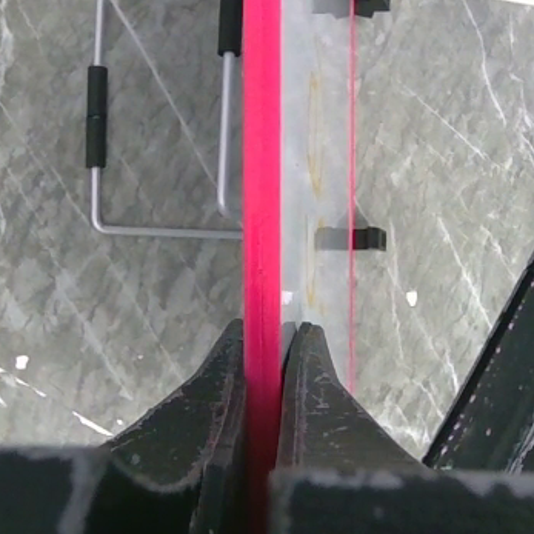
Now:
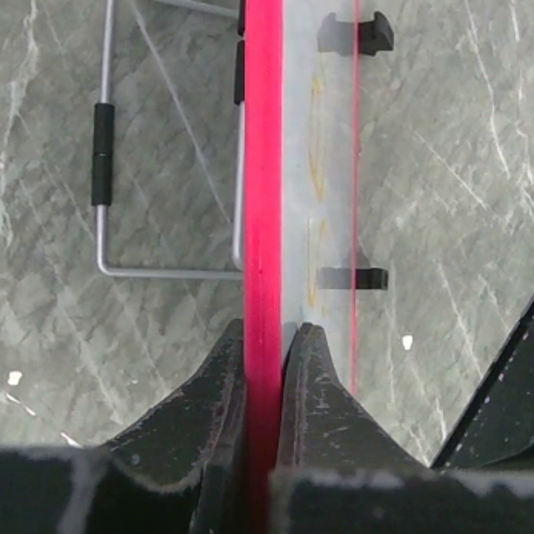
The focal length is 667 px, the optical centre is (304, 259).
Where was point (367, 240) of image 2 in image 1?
[363, 199]
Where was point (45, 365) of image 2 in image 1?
[50, 347]
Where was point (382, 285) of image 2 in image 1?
[380, 245]
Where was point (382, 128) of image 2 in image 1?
[369, 85]
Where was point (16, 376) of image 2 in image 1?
[23, 360]
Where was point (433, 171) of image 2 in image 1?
[425, 124]
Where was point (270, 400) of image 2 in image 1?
on the gripper
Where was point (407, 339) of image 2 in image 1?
[411, 295]
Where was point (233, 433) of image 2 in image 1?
on the gripper
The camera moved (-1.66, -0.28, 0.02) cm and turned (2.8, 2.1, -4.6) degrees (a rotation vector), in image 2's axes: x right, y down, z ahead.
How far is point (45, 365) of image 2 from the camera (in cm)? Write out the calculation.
In image 1: (50, 347)
Lens distortion: small
Corrected for the turn = (50, 347) rotated by (-2.8, -2.1, 4.6) degrees = (12, 360)
Shift in x = 12 - 45 = -33 px
Pixels from centre = 12 - 304 = -292 px
Depth = (focal length · move right - pixels from centre · move ahead) / shift = (667 · (-1.66) - (-292) · 0.02) / (-33) = (-1107.22 - (-5.84)) / (-33) = -1101.38 / (-33) = 33.4 cm
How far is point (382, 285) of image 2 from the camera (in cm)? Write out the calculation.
In image 1: (380, 245)
Lens distortion: small
Corrected for the turn = (380, 245) rotated by (-2.8, -2.1, 4.6) degrees = (355, 283)
Shift in x = 355 - 382 = -27 px
Pixels from centre = 355 - 304 = 51 px
Depth = (focal length · move right - pixels from centre · move ahead) / shift = (667 · (-1.66) - 51 · 0.02) / (-27) = (-1107.22 - 1.02) / (-27) = -1108.24 / (-27) = 41.0 cm
